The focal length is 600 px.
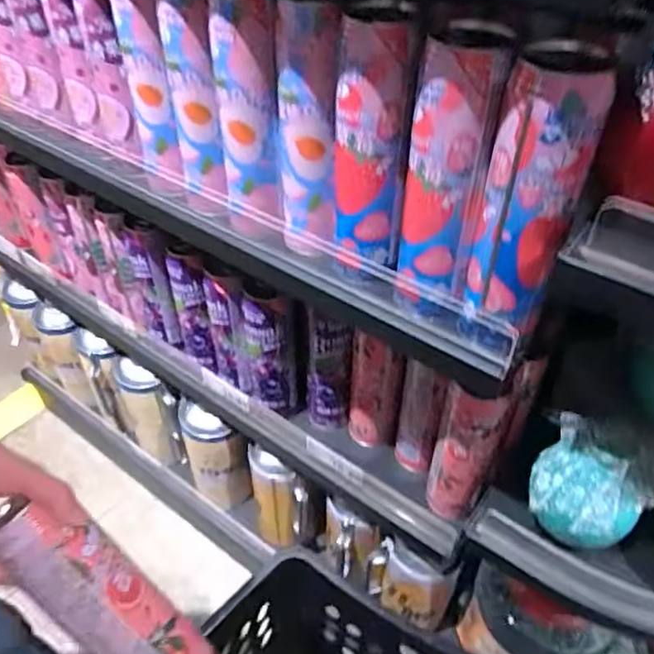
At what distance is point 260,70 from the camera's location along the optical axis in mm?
507

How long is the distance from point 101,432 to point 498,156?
1.105 metres

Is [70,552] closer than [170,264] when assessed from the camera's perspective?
Yes

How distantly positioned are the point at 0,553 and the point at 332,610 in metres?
0.404

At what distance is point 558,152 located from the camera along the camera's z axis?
0.377 metres

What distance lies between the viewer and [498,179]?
0.413m

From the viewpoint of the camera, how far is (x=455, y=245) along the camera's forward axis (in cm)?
48.5

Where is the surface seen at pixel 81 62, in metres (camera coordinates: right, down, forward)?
(-0.277, -0.298, 0.670)

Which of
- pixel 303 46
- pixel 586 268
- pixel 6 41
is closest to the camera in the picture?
pixel 586 268

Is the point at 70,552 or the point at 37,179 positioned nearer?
the point at 70,552

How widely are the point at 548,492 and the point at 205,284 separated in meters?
0.462

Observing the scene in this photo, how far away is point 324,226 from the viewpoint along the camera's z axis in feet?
1.882

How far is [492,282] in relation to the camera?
45.7cm

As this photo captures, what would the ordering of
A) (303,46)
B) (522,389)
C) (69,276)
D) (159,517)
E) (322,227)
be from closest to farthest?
1. (303,46)
2. (322,227)
3. (522,389)
4. (69,276)
5. (159,517)

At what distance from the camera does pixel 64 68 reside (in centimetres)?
68.0

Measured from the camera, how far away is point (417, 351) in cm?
54.1

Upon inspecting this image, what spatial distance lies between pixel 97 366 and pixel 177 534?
427mm

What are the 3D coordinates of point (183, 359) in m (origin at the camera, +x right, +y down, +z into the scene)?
(-0.222, 0.050, 0.924)

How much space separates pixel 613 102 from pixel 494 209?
0.096 metres

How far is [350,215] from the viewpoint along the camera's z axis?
1.721 feet

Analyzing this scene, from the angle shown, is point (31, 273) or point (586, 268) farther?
point (31, 273)

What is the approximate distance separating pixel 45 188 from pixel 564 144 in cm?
81.5

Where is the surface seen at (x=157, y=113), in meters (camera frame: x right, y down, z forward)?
(-0.178, -0.224, 0.627)
